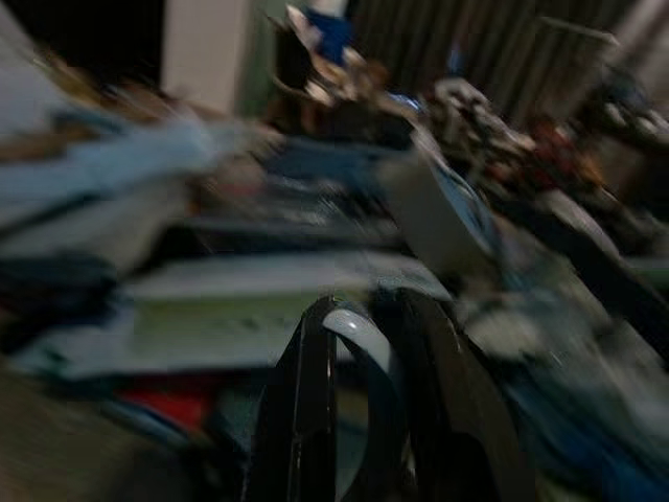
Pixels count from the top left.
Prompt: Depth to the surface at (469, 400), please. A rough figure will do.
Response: roughly 7 cm

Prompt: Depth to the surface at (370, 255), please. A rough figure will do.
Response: roughly 26 cm

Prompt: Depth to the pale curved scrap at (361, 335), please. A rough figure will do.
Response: roughly 9 cm

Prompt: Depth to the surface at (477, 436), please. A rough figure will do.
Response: roughly 6 cm

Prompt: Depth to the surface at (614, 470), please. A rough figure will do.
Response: roughly 22 cm

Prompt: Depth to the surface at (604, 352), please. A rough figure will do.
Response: roughly 22 cm

